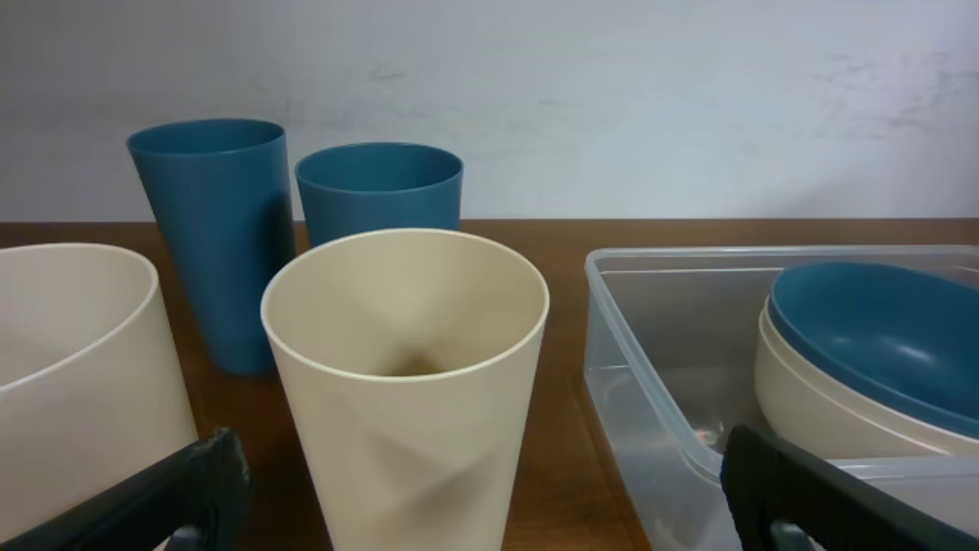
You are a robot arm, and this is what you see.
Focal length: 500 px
Q: If the robot turns its camera a little to the left, does the blue cup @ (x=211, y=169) move toward the middle of the view?
A: yes
Q: From the viewpoint of someone looking out from the camera, is the container @ (x=678, y=297) on their left or right?
A: right
